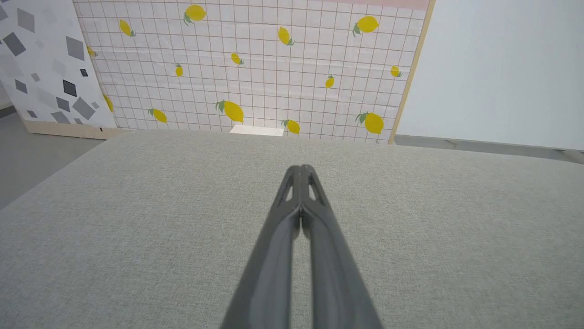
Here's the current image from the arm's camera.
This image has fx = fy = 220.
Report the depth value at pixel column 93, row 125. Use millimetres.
1072
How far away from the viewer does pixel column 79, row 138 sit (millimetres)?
1141
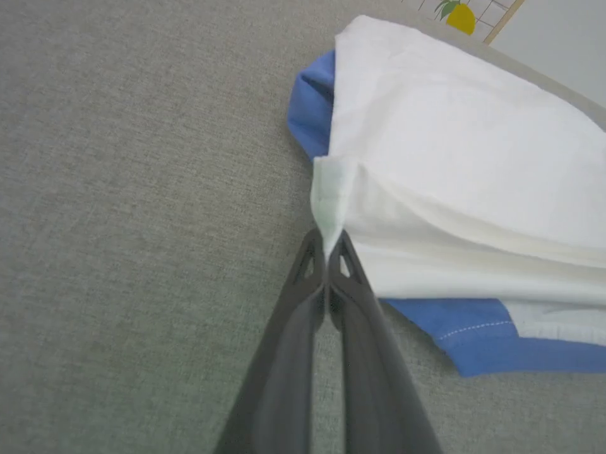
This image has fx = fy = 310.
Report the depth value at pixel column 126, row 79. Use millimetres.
173
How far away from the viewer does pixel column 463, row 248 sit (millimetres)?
151
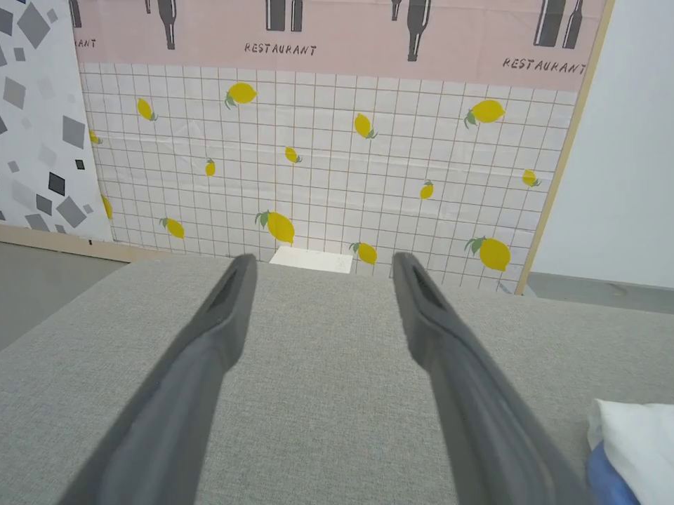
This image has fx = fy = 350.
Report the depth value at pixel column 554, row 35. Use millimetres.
739
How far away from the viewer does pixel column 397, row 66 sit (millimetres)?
794
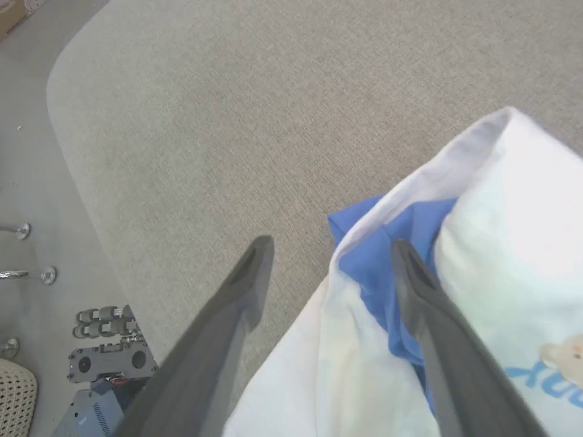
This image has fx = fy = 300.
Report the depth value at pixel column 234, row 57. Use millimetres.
262
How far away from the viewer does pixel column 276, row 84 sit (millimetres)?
238
